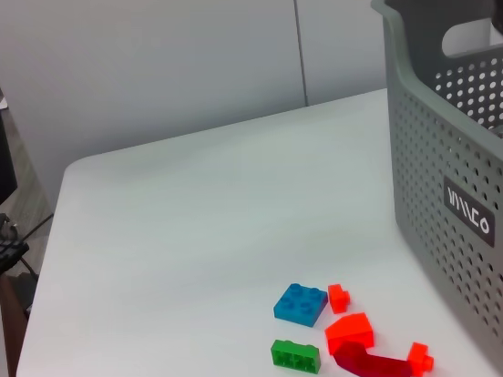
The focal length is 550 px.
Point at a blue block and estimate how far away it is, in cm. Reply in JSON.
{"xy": [301, 304], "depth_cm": 41.4}
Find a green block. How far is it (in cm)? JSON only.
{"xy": [301, 357], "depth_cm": 36.6}
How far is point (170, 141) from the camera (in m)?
0.741
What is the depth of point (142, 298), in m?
0.469
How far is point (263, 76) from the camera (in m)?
0.761
